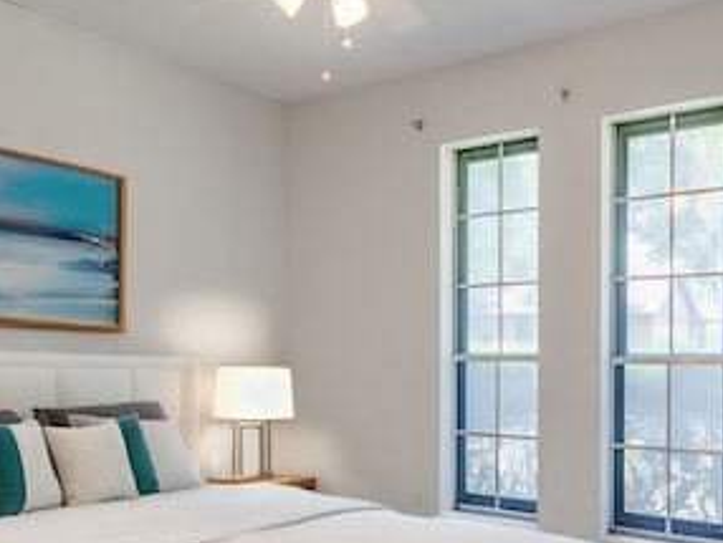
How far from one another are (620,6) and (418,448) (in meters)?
2.54

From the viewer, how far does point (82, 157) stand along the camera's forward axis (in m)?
4.16

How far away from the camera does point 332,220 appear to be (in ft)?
16.5

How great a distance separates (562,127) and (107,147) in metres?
2.36

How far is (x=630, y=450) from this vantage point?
3.91m

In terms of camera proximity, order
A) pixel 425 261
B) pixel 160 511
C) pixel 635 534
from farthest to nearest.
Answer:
pixel 425 261, pixel 635 534, pixel 160 511

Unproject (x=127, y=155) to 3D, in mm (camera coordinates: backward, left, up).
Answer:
(-4367, 1235, 601)

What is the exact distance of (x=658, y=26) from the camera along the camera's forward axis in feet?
12.7

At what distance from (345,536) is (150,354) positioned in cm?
212

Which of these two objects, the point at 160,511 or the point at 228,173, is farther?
the point at 228,173

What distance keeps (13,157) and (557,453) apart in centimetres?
302

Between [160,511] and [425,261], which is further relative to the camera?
[425,261]

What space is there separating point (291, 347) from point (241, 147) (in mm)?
1296

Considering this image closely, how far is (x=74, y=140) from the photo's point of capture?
4138 millimetres

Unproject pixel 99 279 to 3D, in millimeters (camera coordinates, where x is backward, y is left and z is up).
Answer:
(-4162, 1337, -54)

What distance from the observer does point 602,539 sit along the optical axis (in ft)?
12.5

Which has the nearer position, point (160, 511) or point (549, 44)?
point (160, 511)

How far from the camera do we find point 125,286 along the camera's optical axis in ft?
14.0

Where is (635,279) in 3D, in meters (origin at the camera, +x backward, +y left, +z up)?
(-3.94, -1.39, -0.05)

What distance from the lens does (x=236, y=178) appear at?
4.96 meters

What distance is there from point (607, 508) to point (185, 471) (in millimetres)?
2097

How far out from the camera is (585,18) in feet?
12.9

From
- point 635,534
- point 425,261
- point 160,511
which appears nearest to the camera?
point 160,511
